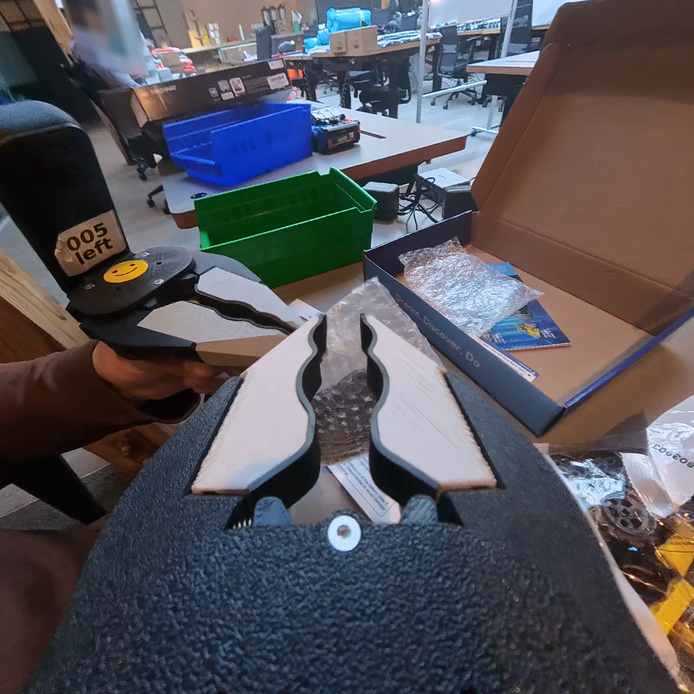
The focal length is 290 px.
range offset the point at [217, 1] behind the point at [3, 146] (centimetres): 445.2
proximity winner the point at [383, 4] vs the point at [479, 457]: point at [479, 457]
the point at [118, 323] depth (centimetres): 16.2
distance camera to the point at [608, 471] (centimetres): 23.0
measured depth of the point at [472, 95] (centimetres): 445.2
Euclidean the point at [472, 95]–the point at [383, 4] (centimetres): 176.7
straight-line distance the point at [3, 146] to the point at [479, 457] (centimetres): 21.4
